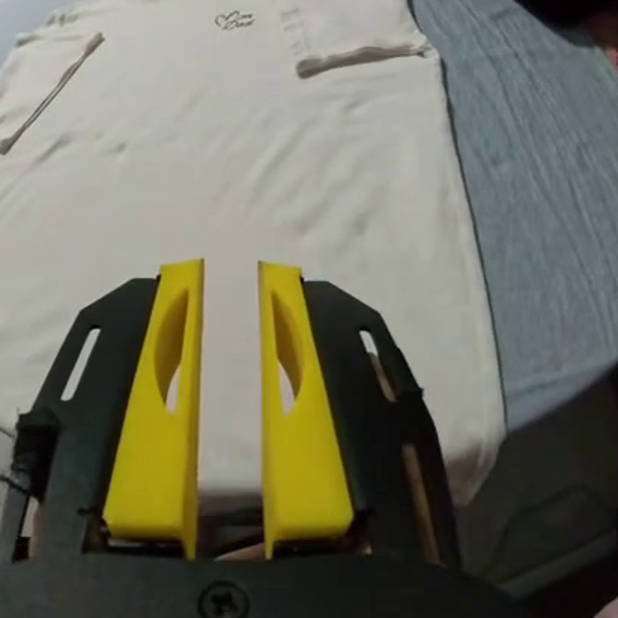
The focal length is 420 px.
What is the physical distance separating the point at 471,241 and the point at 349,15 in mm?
304

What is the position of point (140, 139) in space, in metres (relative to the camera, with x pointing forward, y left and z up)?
(0.392, 0.173, 0.179)

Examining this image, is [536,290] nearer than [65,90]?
Yes

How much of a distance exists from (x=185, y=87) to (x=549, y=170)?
377 mm

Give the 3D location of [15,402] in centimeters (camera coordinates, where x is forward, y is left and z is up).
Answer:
(31.2, 26.1, -8.8)

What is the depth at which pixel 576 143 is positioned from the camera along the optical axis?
334 millimetres

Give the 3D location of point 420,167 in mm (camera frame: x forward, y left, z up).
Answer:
(337, -96, 117)

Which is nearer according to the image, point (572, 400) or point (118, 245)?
point (572, 400)

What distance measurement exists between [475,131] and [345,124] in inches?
4.75

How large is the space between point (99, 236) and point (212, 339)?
6.31 inches

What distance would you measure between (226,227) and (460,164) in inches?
8.24

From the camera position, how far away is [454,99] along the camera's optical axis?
363 mm

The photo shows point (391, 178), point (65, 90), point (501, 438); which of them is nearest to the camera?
point (501, 438)

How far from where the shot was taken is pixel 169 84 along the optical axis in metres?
0.415

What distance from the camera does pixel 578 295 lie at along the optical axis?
0.292 metres

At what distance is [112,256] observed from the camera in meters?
0.348

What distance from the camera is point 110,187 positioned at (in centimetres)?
37.6

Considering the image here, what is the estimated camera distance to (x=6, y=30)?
58.0cm

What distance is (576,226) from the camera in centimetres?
30.9

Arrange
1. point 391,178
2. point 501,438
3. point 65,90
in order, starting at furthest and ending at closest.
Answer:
point 65,90
point 391,178
point 501,438

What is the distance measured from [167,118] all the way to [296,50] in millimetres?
159

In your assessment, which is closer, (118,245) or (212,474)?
(212,474)

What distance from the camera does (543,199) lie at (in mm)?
320
